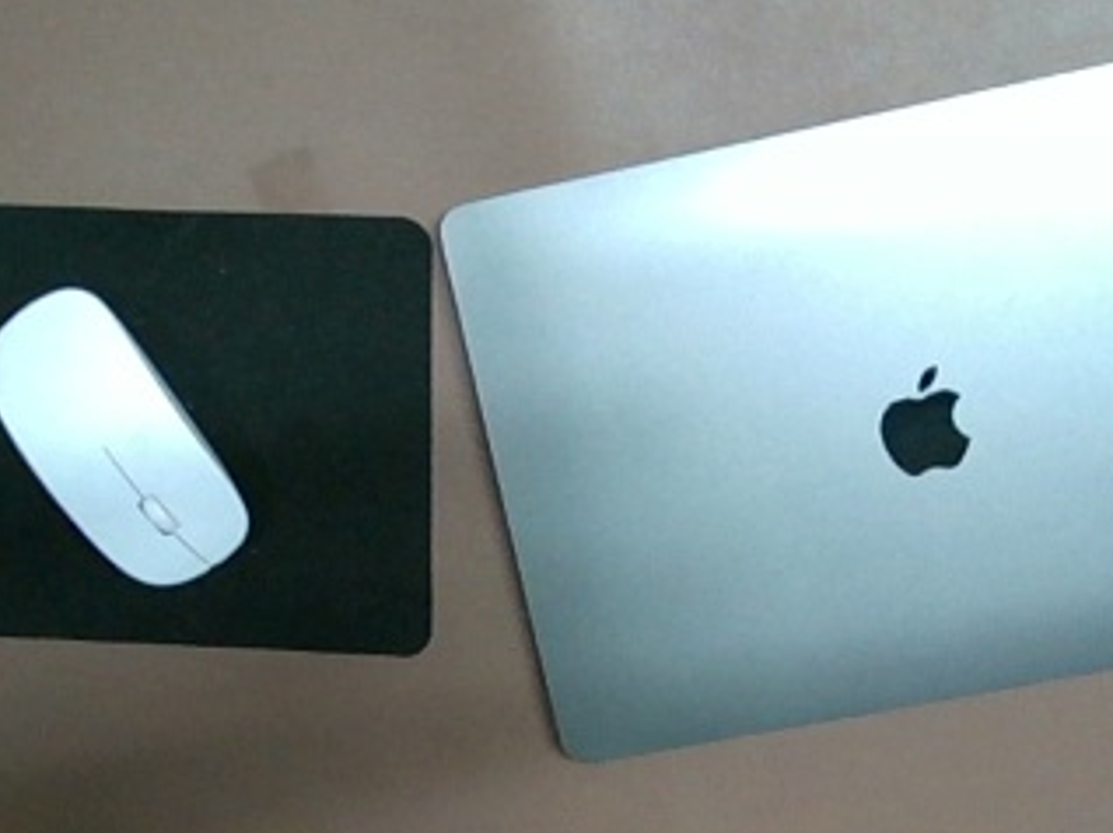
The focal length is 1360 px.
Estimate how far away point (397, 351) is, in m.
0.488
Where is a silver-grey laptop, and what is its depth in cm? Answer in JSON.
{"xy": [943, 400], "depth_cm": 48.1}
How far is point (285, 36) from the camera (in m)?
0.461
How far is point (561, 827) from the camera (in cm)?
53.8
